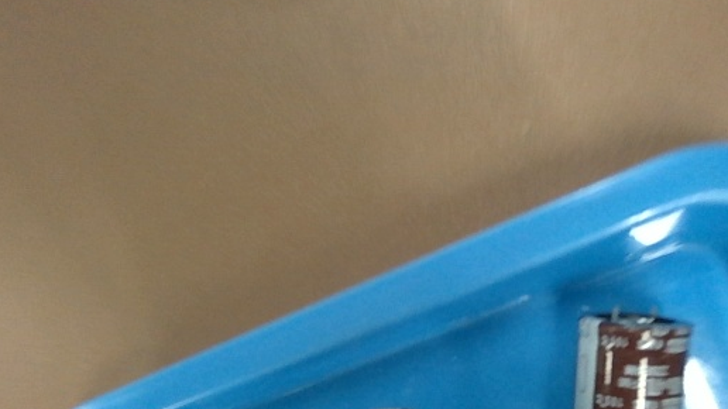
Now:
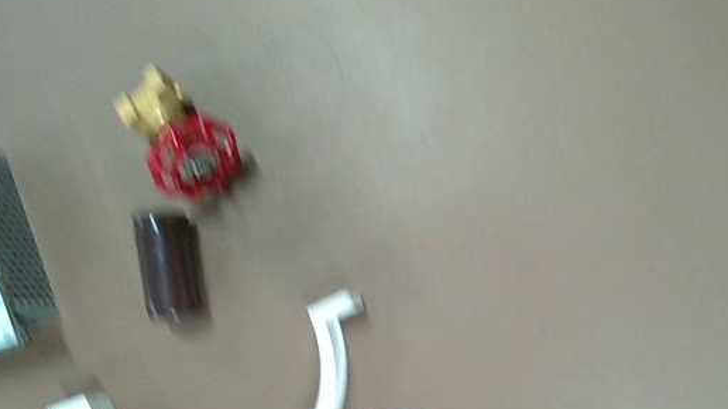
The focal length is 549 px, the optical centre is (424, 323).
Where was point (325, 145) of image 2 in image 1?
out of view
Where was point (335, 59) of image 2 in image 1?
out of view
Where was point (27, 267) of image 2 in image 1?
out of view
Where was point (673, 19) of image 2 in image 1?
out of view
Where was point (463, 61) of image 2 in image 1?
out of view
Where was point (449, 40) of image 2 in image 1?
out of view
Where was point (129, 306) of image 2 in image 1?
out of view
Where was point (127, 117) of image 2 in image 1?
out of view
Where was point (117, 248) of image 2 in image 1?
out of view
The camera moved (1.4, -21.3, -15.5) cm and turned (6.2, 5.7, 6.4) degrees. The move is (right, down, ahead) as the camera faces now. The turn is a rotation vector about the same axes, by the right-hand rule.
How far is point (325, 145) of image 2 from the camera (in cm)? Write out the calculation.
In image 1: out of view, so can't triangulate
Estimated depth ≈ 32.2 cm
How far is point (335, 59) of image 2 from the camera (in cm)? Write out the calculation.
In image 1: out of view, so can't triangulate
Estimated depth ≈ 31.9 cm
